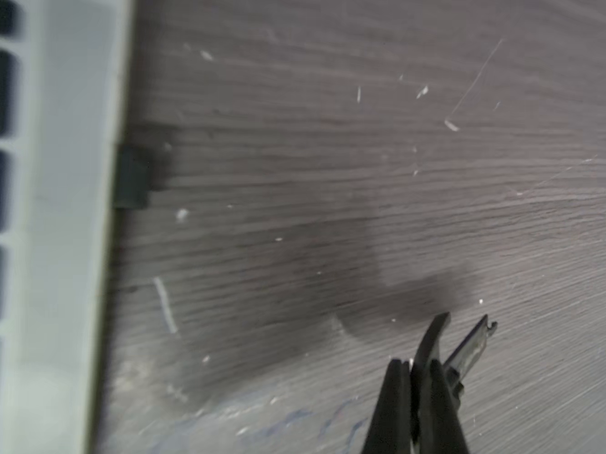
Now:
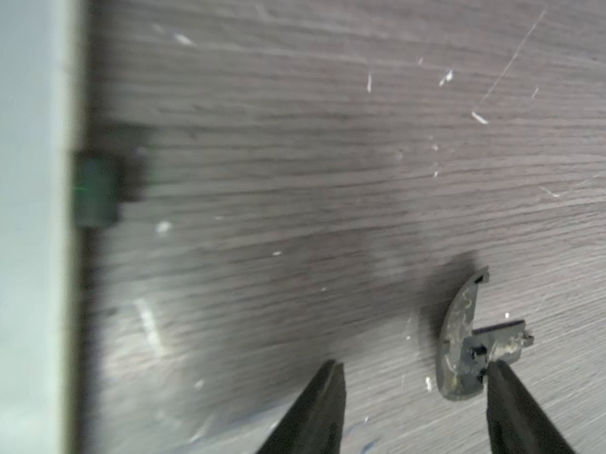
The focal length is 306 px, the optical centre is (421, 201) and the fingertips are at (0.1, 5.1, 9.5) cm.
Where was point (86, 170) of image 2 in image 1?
[125, 160]
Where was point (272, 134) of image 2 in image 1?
[277, 135]
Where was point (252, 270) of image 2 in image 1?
[257, 254]
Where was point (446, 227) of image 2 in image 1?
[425, 219]
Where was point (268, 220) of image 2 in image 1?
[272, 209]
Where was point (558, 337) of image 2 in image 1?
[527, 323]
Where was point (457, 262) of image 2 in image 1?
[435, 251]
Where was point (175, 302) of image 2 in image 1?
[189, 282]
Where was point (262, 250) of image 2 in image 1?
[266, 236]
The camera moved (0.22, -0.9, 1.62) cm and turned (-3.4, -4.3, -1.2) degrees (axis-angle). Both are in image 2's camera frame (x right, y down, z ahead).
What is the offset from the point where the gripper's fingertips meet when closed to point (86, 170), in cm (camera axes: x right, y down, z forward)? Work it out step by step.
Match in image 1: (125, 160)
Lens distortion: small
Without the rotation = (125, 160) rotated by (3.4, 4.3, 1.2) degrees = (165, 139)
Disparity in x = 165 - 86 = 79 px
Pixels from centre = 165 - 421 = -256 px
Depth = (focal length * move right - pixels from centre * move ahead) / disparity = (306 * 0.22 - (-256) * 1.62) / 79 = (67.32 - (-414.72)) / 79 = 482.04 / 79 = 6.1 cm
Right of the camera = (x - centre x) * depth / focal length = (86 - 421) * 6.1 / 306 = -6.7 cm
Down from the camera = (y - centre y) * depth / focal length = (170 - 201) * 6.1 / 306 = -0.6 cm
From the fingertips = (right, down, depth) - fingertips = (-6.7, -0.6, 6.1) - (0.1, 5.1, 9.5) = (-6.8, -5.7, -3.4) cm
Between the fingers? no
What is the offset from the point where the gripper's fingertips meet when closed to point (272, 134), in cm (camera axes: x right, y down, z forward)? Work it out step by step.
Match in image 1: (277, 135)
Lens distortion: small
Without the rotation = (277, 135) rotated by (3.4, 4.3, 1.2) degrees = (304, 115)
Disparity in x = 304 - 272 = 32 px
Pixels from centre = 304 - 421 = -117 px
Depth = (focal length * move right - pixels from centre * move ahead) / disparity = (306 * 0.22 - (-117) * 1.62) / 32 = (67.32 - (-189.54)) / 32 = 256.86 / 32 = 8.0 cm
Right of the camera: about -3.9 cm
Down from the camera: about -1.6 cm
From the fingertips = (right, down, depth) - fingertips = (-3.9, -1.6, 8.0) - (0.1, 5.1, 9.5) = (-4.0, -6.7, -1.5) cm
Between the fingers? no
